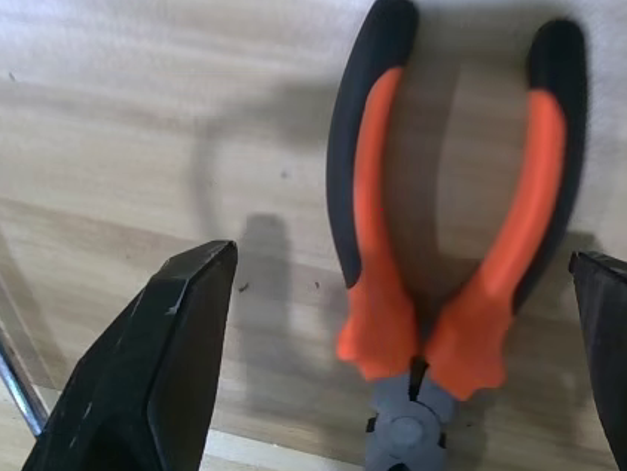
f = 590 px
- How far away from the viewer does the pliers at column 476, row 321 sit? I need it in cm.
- 12.6 centimeters
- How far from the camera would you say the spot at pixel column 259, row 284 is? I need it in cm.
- 15.0 centimeters
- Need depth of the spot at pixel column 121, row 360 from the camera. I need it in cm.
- 8.1 centimeters
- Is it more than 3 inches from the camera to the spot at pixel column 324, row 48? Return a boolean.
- true
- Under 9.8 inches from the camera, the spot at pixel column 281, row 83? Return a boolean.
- true
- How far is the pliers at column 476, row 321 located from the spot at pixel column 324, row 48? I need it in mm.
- 70 millimeters
